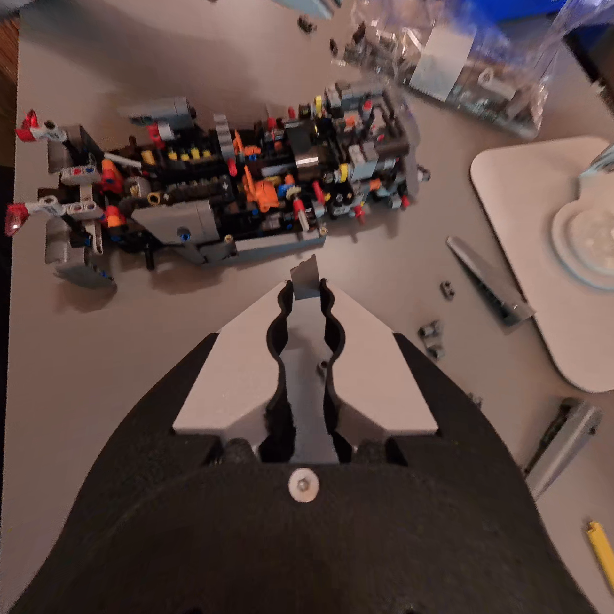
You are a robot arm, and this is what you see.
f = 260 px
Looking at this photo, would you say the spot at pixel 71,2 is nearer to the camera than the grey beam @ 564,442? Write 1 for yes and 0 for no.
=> 0
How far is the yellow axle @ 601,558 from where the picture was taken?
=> The depth is 0.17 m.
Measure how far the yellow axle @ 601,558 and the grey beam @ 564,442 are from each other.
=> approx 0.07 m
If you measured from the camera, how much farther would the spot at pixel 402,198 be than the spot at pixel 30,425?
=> The spot at pixel 402,198 is 0.06 m farther back.
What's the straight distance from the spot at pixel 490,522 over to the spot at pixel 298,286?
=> approx 0.12 m
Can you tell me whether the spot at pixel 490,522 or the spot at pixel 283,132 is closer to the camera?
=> The spot at pixel 490,522 is in front.
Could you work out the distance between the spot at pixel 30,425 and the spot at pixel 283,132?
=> My estimate is 0.26 m.
